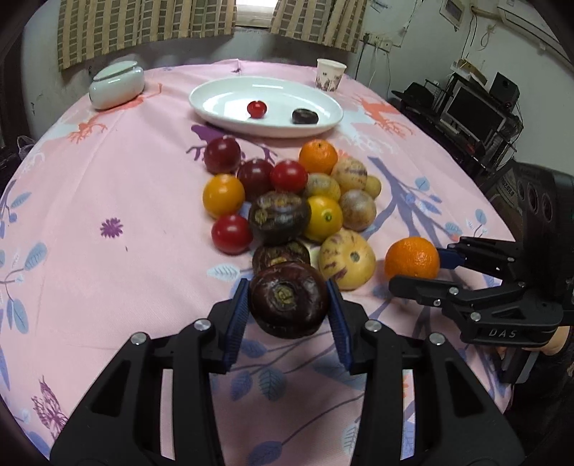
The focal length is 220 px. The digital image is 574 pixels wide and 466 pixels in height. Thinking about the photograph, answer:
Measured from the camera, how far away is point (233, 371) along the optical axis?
113 mm

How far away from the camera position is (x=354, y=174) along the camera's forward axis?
212mm

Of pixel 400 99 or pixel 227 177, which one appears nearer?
pixel 227 177

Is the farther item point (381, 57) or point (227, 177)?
point (381, 57)

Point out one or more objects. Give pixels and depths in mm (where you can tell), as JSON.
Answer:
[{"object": "paper cup", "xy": [330, 74], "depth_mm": 411}, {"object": "lidded white jar", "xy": [116, 84]}, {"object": "pink patterned tablecloth", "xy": [108, 186], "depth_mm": 181}, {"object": "small red fruit", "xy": [257, 108], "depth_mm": 289}, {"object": "white oval plate", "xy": [222, 93], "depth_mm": 343}, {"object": "dark purple-brown fruit", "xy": [288, 299], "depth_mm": 101}]

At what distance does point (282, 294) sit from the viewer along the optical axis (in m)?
0.102

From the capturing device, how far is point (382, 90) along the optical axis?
44.78 inches

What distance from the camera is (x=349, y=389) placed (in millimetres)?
115

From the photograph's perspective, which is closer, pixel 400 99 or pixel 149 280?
pixel 149 280

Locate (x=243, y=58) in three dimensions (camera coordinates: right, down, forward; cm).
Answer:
(-21.4, -83.9, 84.4)

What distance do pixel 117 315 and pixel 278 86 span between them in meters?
0.461

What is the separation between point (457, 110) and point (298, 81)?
1.382 meters

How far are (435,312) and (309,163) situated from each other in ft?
0.671

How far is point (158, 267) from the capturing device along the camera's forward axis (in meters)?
0.147

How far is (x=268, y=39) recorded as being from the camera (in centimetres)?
79.1

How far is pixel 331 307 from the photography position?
10.0cm

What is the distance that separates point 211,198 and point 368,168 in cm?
21.5

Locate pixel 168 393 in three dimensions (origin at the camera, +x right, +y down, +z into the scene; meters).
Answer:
(-0.074, 0.104, 0.093)
